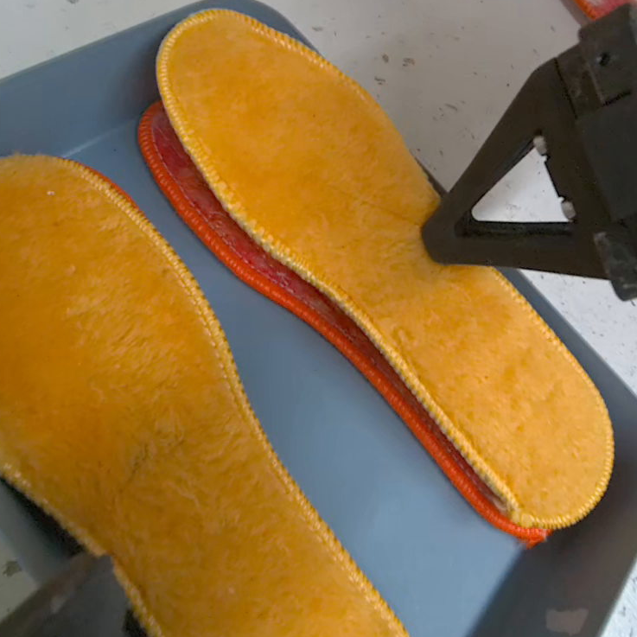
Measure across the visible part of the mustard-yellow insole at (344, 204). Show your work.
Physical span ≈ 24.0 cm
Endpoints: (178, 24), (605, 486)
Span in pixels = √((605 - 178)² + (486 - 24)²) = 629 px
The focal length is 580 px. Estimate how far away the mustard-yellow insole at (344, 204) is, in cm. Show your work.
Distance = focal length · physical span / span in pixels = 580 · 24.0 / 629 = 22.1 cm
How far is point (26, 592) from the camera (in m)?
0.18
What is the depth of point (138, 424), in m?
0.19
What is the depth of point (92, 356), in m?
0.19
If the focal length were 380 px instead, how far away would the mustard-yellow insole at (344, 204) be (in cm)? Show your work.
Distance = focal length · physical span / span in pixels = 380 · 24.0 / 629 = 14.5 cm
